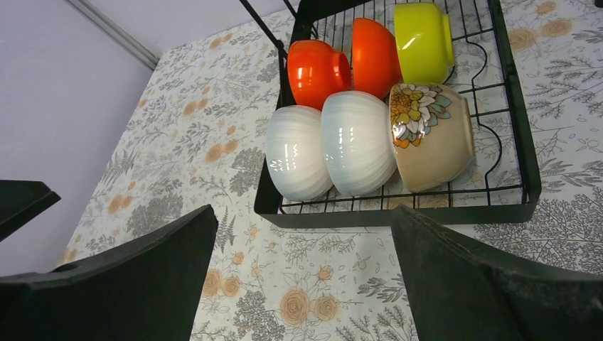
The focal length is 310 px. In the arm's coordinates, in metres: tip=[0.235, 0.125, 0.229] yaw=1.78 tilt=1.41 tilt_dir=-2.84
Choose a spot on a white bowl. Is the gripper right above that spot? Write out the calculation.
White bowl: at (302, 181)
Going straight down, the gripper lands at: (407, 284)
Offset right in the image: about -0.077 m
Offset up in the image: about 0.100 m
Image right, in the arm's axes = (cos(yaw), sin(yaw)) = (cos(1.78), sin(1.78)) = (-0.208, 0.978)
Image up, in the arm's axes = (-sin(yaw), cos(yaw)) = (-0.978, -0.208)
Move = offset right * image right + offset up * image up = -0.077 * (-0.208, 0.978) + 0.100 * (-0.978, -0.208) = (-0.082, -0.096) m
Goal = tip + move = (0.235, 0.125) + (-0.082, -0.096) = (0.153, 0.029) m
Distance to move = sqrt((-0.082)^2 + (-0.096)^2) = 0.126 m
Lined up (within 0.02 m)? 0.126 >= 0.02, so no
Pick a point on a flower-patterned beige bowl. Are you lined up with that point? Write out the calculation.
Flower-patterned beige bowl: at (432, 133)
Going straight down, the gripper lands at: (407, 284)
Offset right in the image: about 0.062 m
Offset up in the image: about 0.103 m
Image right, in the arm's axes = (cos(yaw), sin(yaw)) = (cos(1.78), sin(1.78)) = (-0.208, 0.978)
Image up, in the arm's axes = (-sin(yaw), cos(yaw)) = (-0.978, -0.208)
Move = offset right * image right + offset up * image up = 0.062 * (-0.208, 0.978) + 0.103 * (-0.978, -0.208) = (-0.114, 0.039) m
Goal = tip + move = (0.235, 0.125) + (-0.114, 0.039) = (0.121, 0.164) m
Distance to move = sqrt((-0.114)^2 + 0.039^2) = 0.120 m
Lined up (within 0.02 m)? 0.120 >= 0.02, so no
